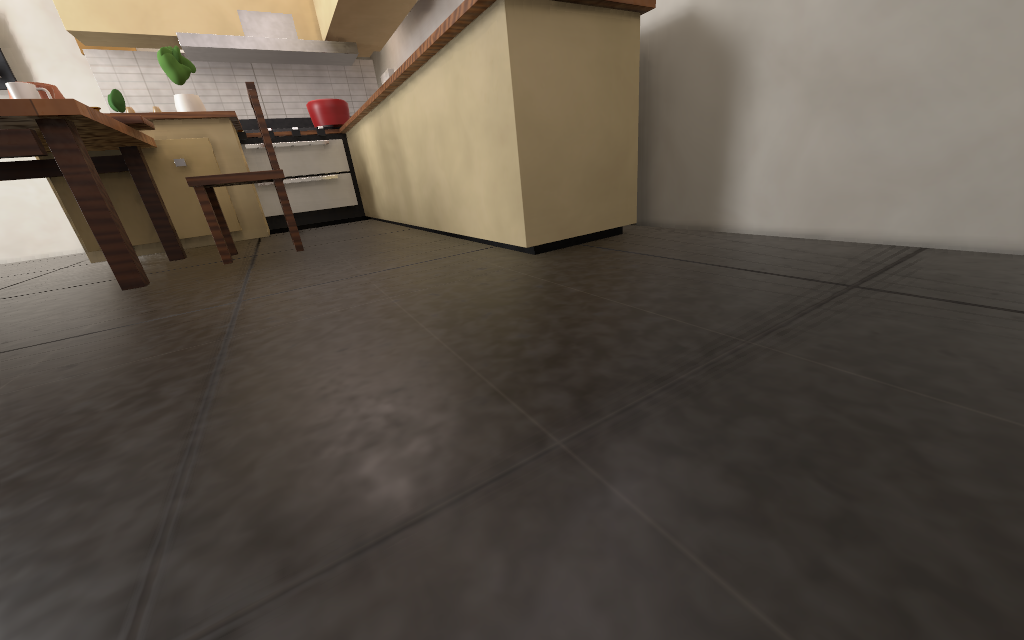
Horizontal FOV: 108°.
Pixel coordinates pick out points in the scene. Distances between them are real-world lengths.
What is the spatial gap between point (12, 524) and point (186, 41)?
4.373 metres

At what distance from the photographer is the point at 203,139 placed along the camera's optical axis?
107.58 inches

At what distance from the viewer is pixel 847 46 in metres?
1.161

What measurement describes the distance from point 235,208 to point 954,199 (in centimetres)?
397.4

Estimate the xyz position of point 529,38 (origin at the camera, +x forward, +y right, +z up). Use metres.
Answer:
(1.301, 0.061, 0.976)

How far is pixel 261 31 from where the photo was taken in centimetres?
351.1

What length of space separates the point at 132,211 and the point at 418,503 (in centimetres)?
352.0

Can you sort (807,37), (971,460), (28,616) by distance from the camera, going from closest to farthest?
(28,616) → (971,460) → (807,37)

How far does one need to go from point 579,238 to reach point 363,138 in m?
2.562

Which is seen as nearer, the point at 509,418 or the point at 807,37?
the point at 509,418

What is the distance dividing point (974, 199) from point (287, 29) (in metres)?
4.939

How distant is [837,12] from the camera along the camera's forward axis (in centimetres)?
115.9

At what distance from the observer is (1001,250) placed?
3.339 ft

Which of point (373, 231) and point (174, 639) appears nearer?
point (174, 639)

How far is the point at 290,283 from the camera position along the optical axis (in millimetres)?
1597

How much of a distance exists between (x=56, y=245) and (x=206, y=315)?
189.72 inches

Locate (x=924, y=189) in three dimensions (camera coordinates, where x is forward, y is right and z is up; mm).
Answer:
(1107, 1217, 385)

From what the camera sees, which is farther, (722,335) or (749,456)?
(722,335)

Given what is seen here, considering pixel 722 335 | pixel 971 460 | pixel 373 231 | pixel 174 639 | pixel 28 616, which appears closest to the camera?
pixel 174 639

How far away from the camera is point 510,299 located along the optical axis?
3.581 feet

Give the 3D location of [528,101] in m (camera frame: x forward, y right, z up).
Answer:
(1.360, 0.060, 0.792)

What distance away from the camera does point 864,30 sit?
1.121m

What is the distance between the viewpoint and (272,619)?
333 mm
